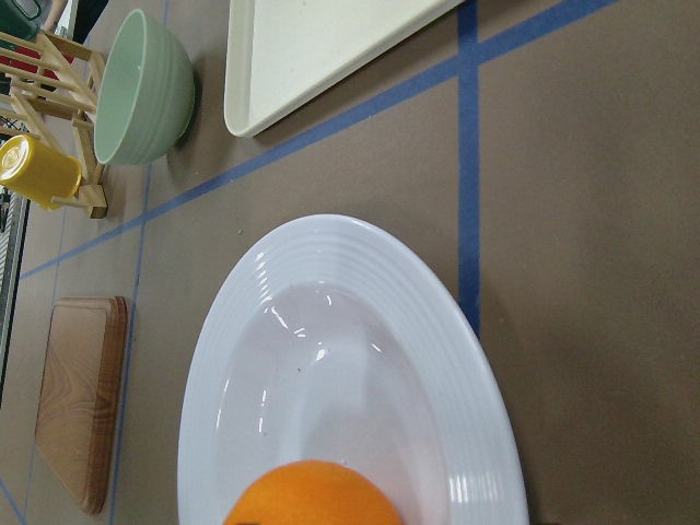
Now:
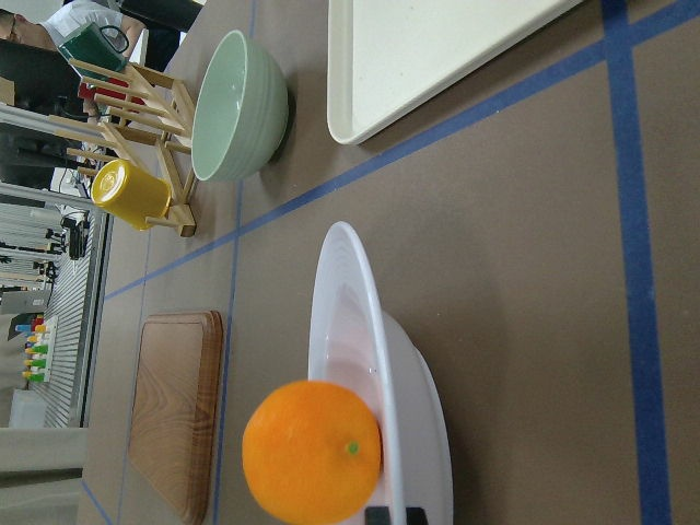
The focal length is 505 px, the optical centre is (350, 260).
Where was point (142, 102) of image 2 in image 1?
[54, 75]
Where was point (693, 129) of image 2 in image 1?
[519, 149]
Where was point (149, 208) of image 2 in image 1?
[56, 187]
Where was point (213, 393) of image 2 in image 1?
[116, 380]
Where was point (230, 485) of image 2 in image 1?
[127, 473]
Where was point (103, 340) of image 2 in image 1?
[17, 322]
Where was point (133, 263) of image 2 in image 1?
[48, 242]
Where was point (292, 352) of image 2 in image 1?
[187, 342]
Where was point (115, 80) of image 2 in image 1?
[25, 49]
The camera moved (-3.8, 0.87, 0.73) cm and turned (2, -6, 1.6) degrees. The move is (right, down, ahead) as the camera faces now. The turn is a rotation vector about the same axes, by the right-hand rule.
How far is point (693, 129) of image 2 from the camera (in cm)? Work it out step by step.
In image 1: (519, 149)
Lens distortion: small
With the camera's turn undone = (519, 149) rotated by (-2, 6, -1.6) degrees = (576, 158)
Shift in x = 576 - 693 = -117 px
Pixels from centre = 576 - 350 = 226 px
Depth = (focal length * move right - pixels from centre * move ahead) / shift = (505 * (-3.8) - 226 * 0.73) / (-117) = (-1919 - 164.98) / (-117) = -2083.98 / (-117) = 17.8 cm
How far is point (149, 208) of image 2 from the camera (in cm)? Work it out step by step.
In image 1: (56, 187)
Lens distortion: small
With the camera's turn undone = (56, 187) rotated by (-2, 6, -1.6) degrees = (122, 215)
Shift in x = 122 - 149 = -27 px
Pixels from centre = 122 - 350 = -228 px
Depth = (focal length * move right - pixels from centre * move ahead) / shift = (505 * (-3.8) - (-228) * 0.73) / (-27) = (-1919 - (-166.44)) / (-27) = -1752.56 / (-27) = 64.9 cm
